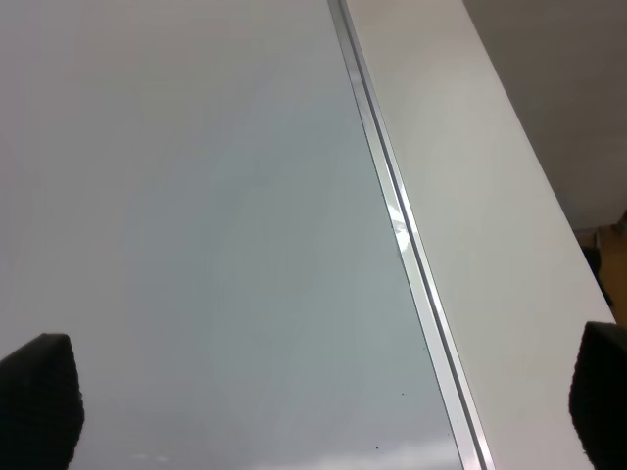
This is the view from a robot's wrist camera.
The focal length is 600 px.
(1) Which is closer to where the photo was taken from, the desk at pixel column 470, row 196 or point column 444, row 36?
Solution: the desk at pixel column 470, row 196
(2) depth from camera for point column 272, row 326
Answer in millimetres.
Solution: 409 mm
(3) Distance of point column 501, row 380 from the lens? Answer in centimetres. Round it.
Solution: 39 cm
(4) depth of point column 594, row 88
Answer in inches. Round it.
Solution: 40 in
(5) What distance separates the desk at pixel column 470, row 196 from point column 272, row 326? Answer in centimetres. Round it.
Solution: 20 cm
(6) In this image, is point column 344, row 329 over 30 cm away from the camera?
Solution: yes
